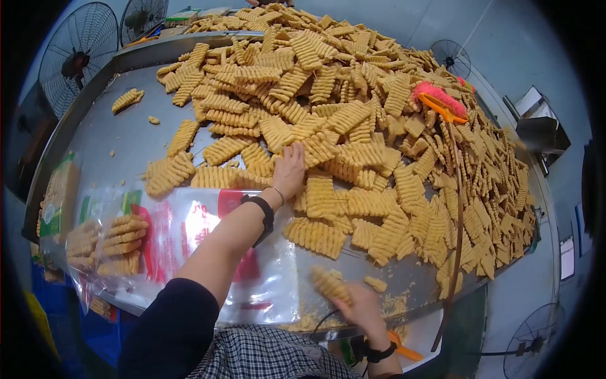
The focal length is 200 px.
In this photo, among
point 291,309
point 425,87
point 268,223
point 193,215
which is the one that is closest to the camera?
point 268,223

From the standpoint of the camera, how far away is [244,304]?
0.40 metres

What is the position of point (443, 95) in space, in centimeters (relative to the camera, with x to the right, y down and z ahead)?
(59.0, -38.6, 57.7)

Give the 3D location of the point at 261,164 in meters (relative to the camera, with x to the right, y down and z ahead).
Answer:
(-0.112, -0.068, 0.534)

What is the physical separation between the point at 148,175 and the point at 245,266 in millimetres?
404

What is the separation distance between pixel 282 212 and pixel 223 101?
16.31 inches

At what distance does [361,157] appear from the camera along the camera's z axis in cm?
59.3

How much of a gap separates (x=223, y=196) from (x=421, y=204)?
24.52 inches

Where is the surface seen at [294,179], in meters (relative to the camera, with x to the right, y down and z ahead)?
(-0.016, -0.023, 0.444)

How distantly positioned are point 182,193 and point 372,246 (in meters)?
0.54

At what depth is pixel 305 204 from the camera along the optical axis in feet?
1.67

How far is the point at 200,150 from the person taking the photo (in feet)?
1.80

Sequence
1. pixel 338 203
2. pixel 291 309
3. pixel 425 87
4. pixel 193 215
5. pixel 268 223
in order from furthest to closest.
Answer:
pixel 425 87 > pixel 338 203 > pixel 193 215 > pixel 291 309 > pixel 268 223

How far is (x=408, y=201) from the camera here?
0.56 meters

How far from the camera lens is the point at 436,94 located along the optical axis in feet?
1.89

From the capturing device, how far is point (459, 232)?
1.612ft

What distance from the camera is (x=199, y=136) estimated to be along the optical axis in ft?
1.91

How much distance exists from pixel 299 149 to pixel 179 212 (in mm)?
363

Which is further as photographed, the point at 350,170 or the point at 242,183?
the point at 350,170

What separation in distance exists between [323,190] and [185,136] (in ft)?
1.55

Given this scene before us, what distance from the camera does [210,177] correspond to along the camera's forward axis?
50.3 cm

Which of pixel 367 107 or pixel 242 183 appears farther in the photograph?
pixel 367 107

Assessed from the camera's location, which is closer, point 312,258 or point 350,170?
point 312,258
